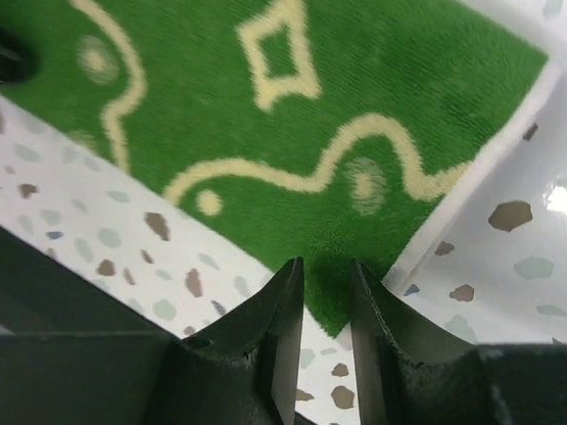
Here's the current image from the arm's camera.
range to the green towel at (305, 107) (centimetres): 15
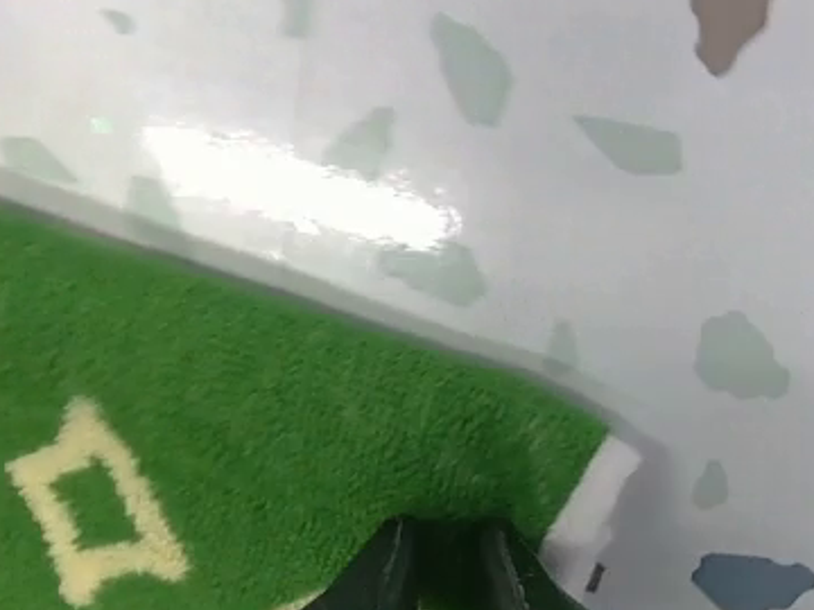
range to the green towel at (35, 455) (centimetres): 16
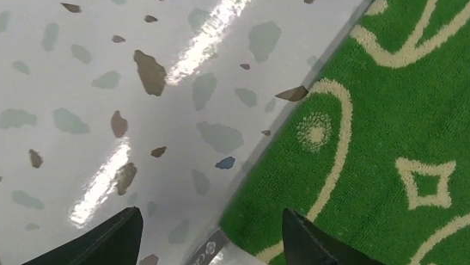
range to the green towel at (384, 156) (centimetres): 19
